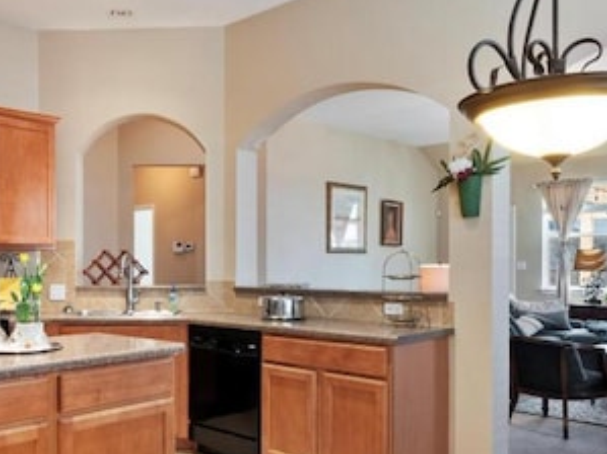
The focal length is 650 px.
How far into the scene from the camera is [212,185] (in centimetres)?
495

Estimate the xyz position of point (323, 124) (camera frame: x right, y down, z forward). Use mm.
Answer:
(197, -1238, 8244)

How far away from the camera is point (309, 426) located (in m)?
3.70

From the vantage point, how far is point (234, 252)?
488 centimetres

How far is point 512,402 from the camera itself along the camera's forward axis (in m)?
5.31

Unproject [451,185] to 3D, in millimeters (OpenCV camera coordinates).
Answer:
(805, -224, 3917)

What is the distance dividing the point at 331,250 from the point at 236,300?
11.5 ft

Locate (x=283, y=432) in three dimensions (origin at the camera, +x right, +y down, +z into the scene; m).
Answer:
(-0.13, 1.22, 3.82)

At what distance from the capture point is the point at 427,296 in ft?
13.0

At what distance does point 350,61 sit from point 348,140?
173 inches

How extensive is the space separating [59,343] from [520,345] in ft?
12.6

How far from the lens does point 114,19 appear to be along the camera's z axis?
481 centimetres

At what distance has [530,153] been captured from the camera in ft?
5.65

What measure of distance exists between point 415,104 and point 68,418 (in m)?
5.98

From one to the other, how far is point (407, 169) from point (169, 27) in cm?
566

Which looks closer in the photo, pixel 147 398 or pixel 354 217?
pixel 147 398

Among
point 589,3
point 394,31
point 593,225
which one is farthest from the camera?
point 593,225

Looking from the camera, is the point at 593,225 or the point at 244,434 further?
the point at 593,225

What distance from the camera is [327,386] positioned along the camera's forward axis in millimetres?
3643

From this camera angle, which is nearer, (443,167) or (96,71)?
(443,167)

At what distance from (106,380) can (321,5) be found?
3029 millimetres

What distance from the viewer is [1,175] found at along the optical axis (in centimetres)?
437

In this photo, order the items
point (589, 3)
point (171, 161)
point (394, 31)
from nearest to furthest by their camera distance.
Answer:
point (589, 3), point (394, 31), point (171, 161)
